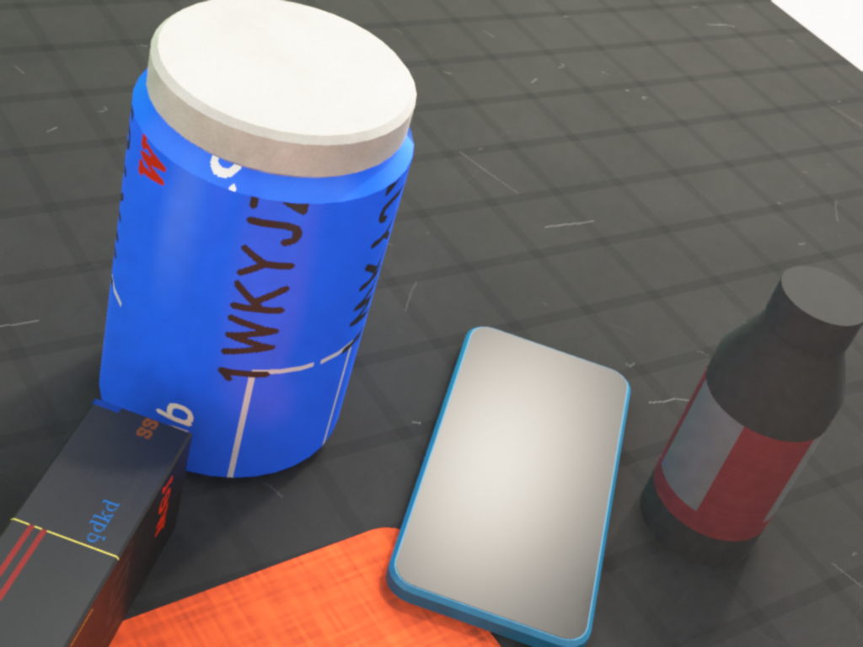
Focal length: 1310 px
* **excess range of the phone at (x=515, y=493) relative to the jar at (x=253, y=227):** 9.3 cm
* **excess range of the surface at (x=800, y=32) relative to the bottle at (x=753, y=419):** 43.6 cm
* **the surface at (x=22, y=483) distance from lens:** 43.3 cm
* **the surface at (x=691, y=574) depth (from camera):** 47.6 cm
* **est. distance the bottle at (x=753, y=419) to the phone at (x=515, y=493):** 9.0 cm
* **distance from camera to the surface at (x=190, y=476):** 45.3 cm
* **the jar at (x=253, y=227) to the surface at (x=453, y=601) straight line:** 14.2 cm
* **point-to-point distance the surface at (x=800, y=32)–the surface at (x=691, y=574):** 51.2 cm
